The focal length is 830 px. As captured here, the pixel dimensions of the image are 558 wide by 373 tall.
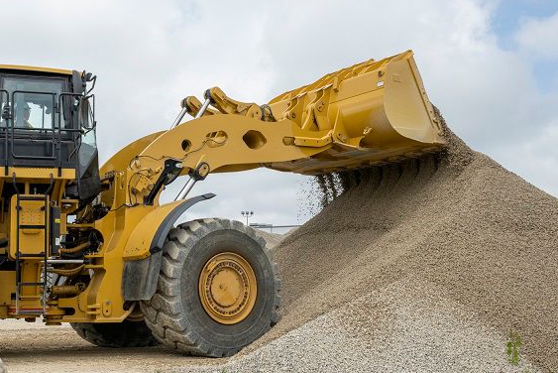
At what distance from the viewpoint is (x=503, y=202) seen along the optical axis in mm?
11499

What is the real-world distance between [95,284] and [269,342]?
2.44 meters

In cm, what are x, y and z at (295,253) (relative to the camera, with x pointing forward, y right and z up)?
(1371, 26, -110)

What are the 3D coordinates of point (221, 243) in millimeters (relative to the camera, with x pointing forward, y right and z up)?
(10533, -740, -729)

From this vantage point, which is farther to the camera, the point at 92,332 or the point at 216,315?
the point at 92,332

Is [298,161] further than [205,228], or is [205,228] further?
[298,161]

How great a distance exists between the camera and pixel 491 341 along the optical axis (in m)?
9.39

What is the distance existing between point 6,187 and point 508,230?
21.2ft

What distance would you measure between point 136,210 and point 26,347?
327 centimetres

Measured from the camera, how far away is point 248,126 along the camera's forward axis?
11790 mm

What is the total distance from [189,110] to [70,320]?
3.44 m

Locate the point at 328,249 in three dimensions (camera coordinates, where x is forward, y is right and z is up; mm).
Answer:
(13056, 755, -986)

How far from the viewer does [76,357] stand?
34.8 ft

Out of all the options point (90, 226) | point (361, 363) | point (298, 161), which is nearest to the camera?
point (361, 363)

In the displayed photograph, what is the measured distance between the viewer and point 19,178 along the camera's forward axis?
9.78m

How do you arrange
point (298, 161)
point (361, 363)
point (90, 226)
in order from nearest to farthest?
point (361, 363), point (90, 226), point (298, 161)

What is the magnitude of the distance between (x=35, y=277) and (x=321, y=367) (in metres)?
3.67

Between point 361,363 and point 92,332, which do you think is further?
point 92,332

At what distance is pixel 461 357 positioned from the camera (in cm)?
919

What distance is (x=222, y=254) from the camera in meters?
10.5

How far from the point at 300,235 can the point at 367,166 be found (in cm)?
186

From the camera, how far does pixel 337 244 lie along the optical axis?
13.0m

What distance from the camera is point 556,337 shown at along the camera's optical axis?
958 cm
